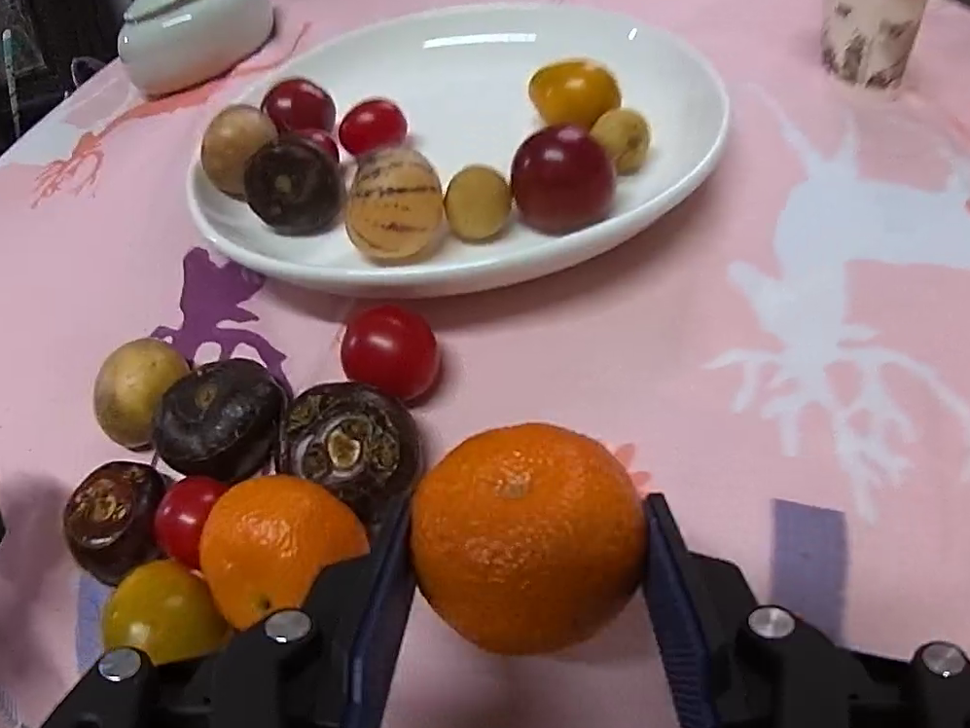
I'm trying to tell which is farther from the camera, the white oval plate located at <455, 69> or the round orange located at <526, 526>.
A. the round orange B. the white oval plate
B
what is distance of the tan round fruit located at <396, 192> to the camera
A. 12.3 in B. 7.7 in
B
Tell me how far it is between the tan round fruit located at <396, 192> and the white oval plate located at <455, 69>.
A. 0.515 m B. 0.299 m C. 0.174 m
C
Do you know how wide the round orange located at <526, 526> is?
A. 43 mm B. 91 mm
A
